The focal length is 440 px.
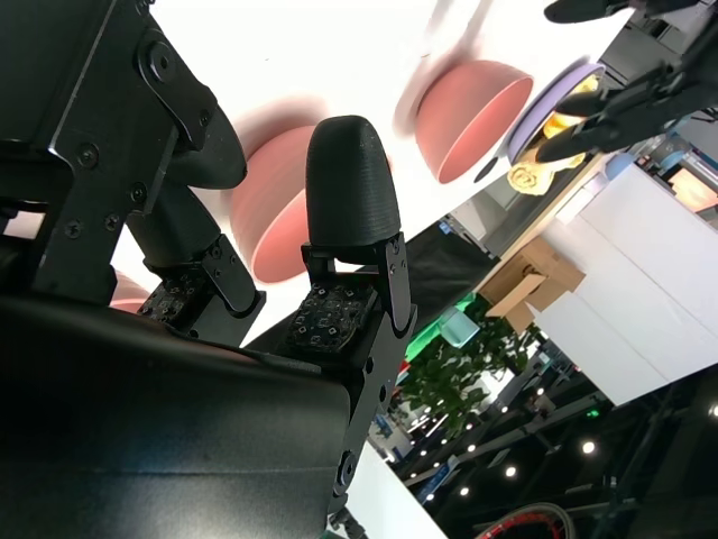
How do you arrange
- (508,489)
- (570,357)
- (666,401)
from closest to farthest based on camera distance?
(570,357) → (666,401) → (508,489)

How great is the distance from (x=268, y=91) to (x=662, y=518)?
3486 millimetres

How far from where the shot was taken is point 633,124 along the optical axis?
0.910 feet

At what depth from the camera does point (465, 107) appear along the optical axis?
0.37 m

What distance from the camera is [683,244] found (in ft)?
5.89

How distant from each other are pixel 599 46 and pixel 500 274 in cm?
156.5

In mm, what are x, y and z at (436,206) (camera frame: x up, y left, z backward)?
(109, -122, -725)

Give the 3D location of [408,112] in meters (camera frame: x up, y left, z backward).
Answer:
(0.154, -0.045, -0.427)

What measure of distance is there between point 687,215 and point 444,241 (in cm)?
127.0

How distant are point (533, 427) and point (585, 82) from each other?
4.76 meters

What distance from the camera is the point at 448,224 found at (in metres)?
1.20

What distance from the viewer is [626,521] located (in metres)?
2.90

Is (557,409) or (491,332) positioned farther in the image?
(557,409)

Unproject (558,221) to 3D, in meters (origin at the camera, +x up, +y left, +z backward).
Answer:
(0.243, -0.932, -2.099)

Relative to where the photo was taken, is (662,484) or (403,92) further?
(662,484)

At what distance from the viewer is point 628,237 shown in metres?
1.92

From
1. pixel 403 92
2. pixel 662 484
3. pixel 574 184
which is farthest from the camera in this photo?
pixel 662 484

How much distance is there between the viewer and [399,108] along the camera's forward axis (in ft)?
1.33

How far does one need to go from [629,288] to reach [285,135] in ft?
6.86

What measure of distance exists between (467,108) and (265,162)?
18.3 centimetres

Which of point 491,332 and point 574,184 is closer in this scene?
point 574,184

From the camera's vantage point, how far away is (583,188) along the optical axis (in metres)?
1.97

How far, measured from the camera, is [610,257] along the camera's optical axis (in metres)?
1.99
